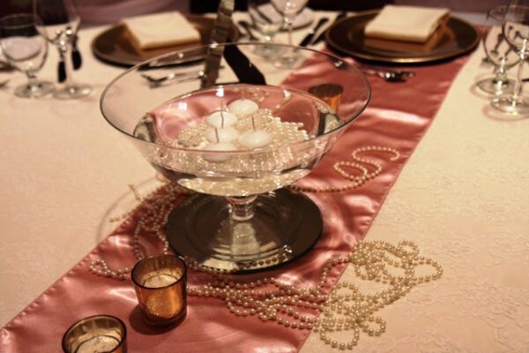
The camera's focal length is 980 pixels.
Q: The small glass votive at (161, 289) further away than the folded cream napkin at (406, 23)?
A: no
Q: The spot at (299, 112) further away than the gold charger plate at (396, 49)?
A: no
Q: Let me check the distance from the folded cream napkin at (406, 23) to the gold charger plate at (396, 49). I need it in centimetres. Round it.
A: 8
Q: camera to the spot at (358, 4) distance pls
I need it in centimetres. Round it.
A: 267
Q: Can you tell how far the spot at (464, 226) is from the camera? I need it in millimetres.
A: 1412
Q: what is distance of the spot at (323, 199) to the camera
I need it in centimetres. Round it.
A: 150
